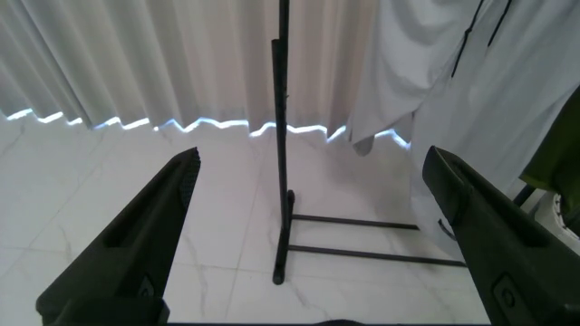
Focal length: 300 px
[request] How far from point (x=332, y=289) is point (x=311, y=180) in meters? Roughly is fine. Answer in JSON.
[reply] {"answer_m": 0.5}
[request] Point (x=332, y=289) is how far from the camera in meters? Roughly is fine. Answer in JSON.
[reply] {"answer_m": 1.0}
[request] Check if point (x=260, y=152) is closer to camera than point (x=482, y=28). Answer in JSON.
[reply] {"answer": false}
